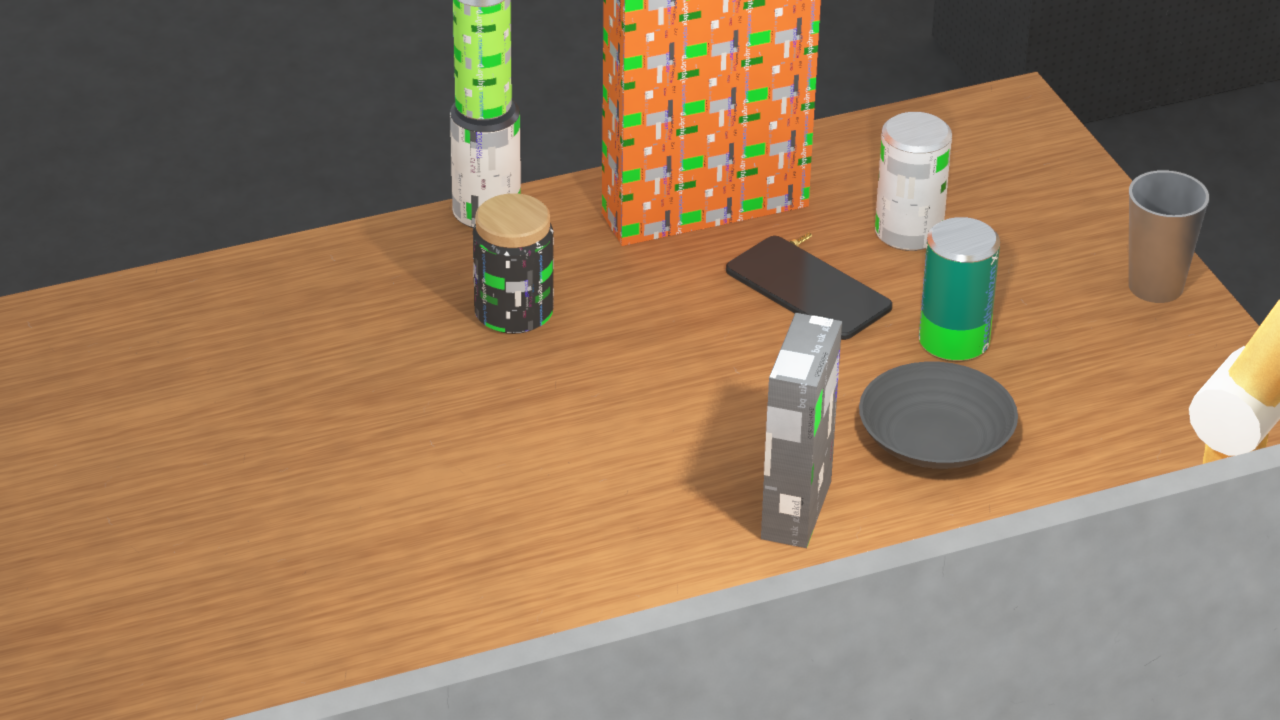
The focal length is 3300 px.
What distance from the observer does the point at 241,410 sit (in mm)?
2965

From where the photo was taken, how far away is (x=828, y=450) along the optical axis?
2.85 meters

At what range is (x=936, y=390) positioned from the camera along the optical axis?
9.784 ft

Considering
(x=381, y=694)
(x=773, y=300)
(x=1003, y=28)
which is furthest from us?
(x=1003, y=28)

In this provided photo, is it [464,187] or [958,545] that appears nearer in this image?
[958,545]

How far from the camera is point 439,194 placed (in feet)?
15.15

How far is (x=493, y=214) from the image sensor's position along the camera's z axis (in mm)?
3009

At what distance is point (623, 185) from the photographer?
312.1cm

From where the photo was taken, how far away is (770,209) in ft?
10.52

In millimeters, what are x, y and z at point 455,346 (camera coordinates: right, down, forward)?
(-170, -12, 3042)

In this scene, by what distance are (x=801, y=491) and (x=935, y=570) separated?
2.189 feet

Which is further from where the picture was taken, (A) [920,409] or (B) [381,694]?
(A) [920,409]

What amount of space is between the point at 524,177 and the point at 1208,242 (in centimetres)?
95.8

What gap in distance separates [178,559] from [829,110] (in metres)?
2.16

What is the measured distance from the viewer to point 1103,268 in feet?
10.33

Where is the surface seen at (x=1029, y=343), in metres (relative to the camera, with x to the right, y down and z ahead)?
(0.361, -0.015, 3.058)

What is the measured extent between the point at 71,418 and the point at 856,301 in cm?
73.3
